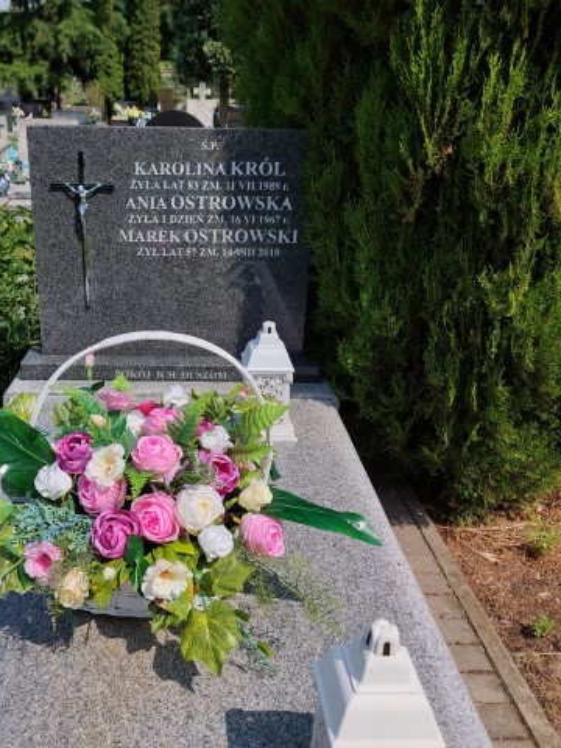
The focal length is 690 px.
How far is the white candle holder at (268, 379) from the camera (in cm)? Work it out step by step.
Edges: (255, 335), (297, 440)
Physical span ≈ 33.1 cm
Span in the image = sqrt((297 - 255)^2 + (440 - 335)^2) = 113 px
Distance = focal length * physical span / span in the image = 690 * 33.1 / 113 = 202.1 cm
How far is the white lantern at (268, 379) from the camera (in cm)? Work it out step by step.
Edges: (255, 336), (295, 441)
Physical span ≈ 33.1 cm
Span in the image = sqrt((295 - 255)^2 + (441 - 336)^2) = 112 px
Distance = focal length * physical span / span in the image = 690 * 33.1 / 112 = 203.9 cm
